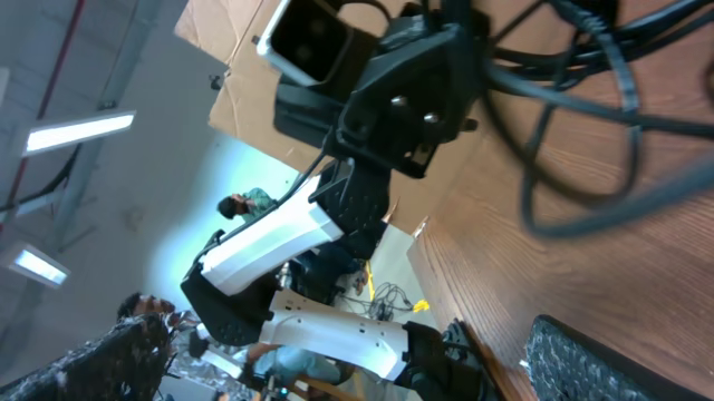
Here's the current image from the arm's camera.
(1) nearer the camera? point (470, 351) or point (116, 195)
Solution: point (470, 351)
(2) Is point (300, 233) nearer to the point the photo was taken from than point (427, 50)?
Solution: nope
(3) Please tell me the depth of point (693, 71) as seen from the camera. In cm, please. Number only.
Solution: 51.1
